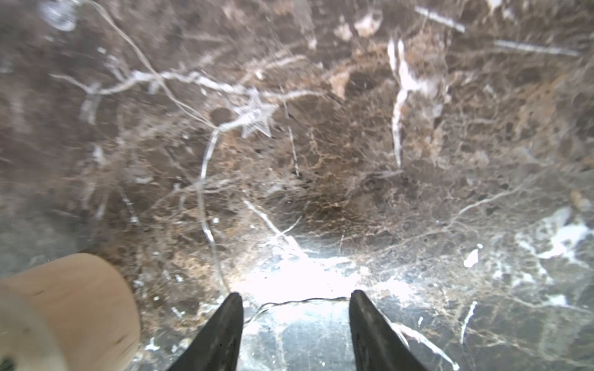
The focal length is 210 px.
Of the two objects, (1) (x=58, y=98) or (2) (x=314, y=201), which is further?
(1) (x=58, y=98)

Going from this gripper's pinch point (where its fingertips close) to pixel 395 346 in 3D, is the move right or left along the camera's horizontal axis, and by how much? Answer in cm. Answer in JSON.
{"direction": "right", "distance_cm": 3.0}

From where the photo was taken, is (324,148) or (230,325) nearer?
(230,325)

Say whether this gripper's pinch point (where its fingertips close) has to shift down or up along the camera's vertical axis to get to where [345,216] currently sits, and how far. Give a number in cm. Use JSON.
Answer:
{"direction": "up", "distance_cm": 3.0}

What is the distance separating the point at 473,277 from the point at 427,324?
4.0 centimetres

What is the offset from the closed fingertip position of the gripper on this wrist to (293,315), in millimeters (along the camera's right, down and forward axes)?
(-3, 38, 55)

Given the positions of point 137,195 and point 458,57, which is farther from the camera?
point 137,195

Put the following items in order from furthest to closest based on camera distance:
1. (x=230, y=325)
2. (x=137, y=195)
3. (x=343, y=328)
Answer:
(x=137, y=195) → (x=343, y=328) → (x=230, y=325)

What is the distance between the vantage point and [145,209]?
16.7 centimetres

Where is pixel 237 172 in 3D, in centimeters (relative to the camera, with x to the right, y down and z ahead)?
(-4.2, -0.8, 15.0)

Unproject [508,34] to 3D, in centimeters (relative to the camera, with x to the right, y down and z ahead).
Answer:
(11.7, -7.7, 11.4)

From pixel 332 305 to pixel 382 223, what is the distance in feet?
0.209

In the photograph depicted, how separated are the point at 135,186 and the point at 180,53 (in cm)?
10.2

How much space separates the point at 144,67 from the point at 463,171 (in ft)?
0.759

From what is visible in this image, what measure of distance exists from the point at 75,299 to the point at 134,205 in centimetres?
6.8

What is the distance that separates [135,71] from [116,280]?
0.157m

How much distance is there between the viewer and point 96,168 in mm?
173

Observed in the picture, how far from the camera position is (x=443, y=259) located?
0.129 metres

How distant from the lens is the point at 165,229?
165mm

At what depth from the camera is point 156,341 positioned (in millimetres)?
175

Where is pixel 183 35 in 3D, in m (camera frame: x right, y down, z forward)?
(-0.081, -0.101, 0.150)

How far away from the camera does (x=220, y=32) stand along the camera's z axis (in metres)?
0.145

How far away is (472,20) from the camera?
0.117m

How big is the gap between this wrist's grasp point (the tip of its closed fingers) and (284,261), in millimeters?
54

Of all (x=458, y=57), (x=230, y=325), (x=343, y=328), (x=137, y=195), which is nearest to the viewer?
(x=230, y=325)

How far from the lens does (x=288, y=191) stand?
144mm

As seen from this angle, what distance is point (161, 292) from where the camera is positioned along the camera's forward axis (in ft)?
0.559
